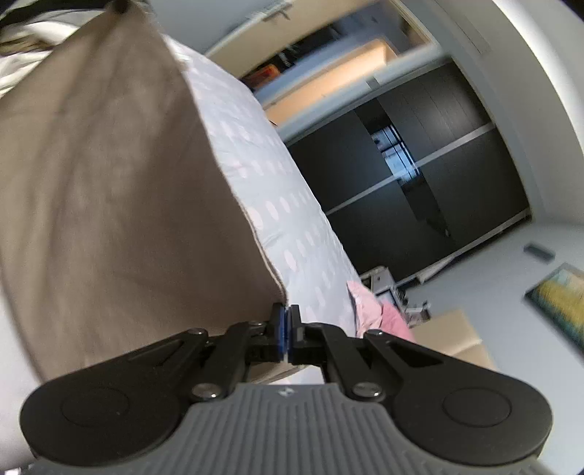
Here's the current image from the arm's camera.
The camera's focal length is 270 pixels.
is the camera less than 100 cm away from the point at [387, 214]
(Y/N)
N.
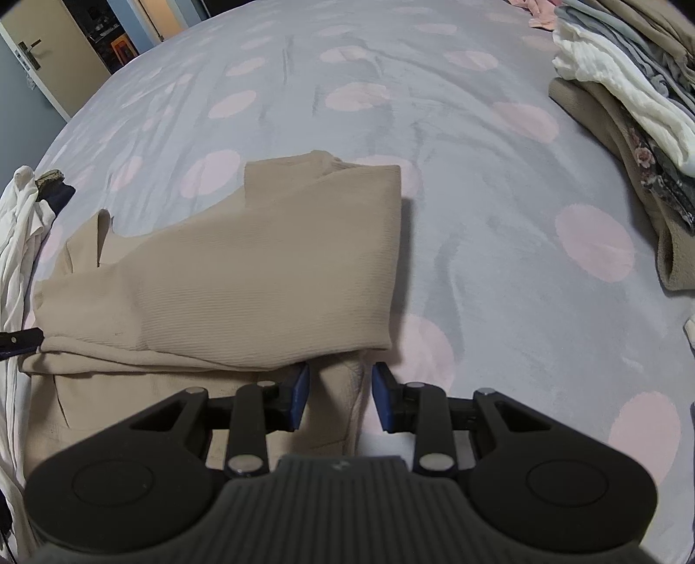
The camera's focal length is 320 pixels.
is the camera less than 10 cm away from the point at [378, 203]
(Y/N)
N.
